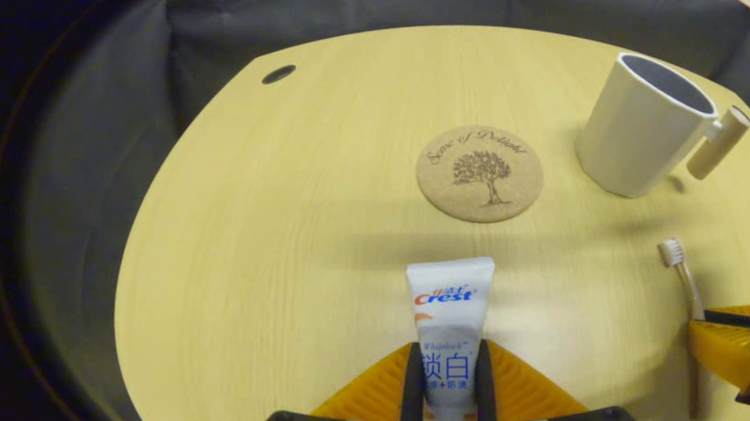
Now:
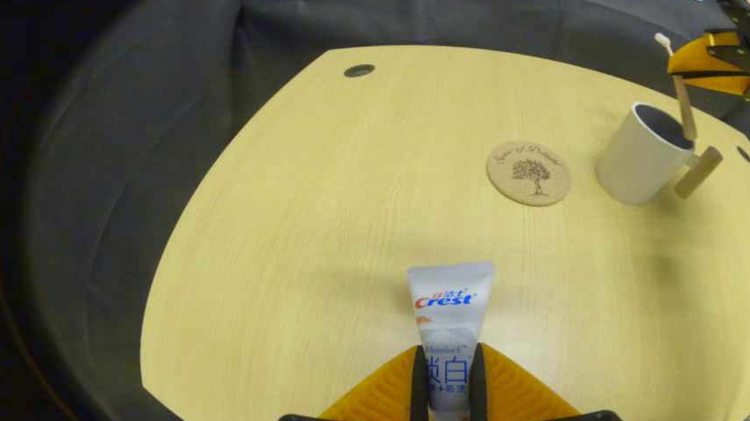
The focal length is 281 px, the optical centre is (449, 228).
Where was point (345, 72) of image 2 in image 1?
[266, 78]
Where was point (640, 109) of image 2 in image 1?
[628, 60]
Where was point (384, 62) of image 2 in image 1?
[307, 60]
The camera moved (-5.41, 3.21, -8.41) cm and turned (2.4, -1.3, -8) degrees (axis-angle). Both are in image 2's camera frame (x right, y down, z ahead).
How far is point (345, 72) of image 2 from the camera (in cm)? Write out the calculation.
Match in image 1: (266, 78)
Lens distortion: too large to triangulate
Depth ≈ 42.5 cm
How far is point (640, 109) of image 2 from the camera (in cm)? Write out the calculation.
Match in image 1: (628, 60)
Lens distortion: too large to triangulate
Depth ≈ 21.9 cm
